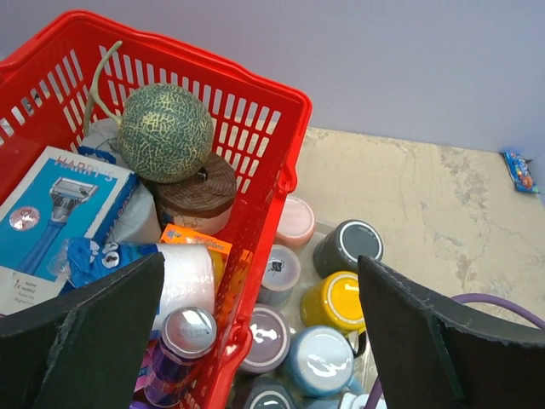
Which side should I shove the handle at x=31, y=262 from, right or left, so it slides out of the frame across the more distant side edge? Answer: Left.
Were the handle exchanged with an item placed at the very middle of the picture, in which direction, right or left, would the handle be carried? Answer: Right.
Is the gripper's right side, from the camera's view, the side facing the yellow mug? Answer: Yes.
